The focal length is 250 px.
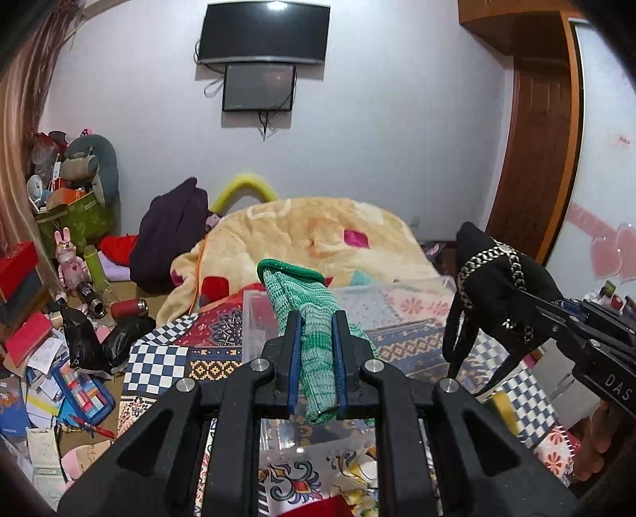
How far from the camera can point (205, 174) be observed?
1.329 meters

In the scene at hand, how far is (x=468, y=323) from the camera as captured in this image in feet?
0.471

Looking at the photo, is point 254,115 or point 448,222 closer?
point 254,115

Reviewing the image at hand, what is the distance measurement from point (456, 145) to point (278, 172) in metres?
1.408

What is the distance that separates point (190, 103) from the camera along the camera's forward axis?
107.7cm

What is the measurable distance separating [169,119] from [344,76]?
1.097 meters

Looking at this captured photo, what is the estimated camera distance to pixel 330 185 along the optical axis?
5.126 ft

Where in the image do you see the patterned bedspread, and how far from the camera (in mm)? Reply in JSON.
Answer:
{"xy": [159, 358], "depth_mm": 230}

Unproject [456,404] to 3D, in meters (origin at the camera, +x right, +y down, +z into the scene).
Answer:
(0.040, 0.043, 0.054)

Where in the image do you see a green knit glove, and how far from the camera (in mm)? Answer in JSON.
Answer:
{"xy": [308, 314], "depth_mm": 124}

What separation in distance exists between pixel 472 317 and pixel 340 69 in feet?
5.151

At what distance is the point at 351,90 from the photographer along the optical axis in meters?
1.252

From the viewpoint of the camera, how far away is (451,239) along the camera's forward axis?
2084mm

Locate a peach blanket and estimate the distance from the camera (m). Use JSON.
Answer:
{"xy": [318, 235], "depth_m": 0.745}

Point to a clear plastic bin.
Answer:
(398,292)

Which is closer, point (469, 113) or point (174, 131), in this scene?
point (174, 131)

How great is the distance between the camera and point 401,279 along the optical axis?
0.625m

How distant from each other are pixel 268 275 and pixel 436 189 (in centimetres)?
195.7

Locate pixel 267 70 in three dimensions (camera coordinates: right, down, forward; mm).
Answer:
(-280, -1027, 1035)

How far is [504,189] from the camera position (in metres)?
1.710

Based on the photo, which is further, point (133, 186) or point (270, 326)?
point (133, 186)
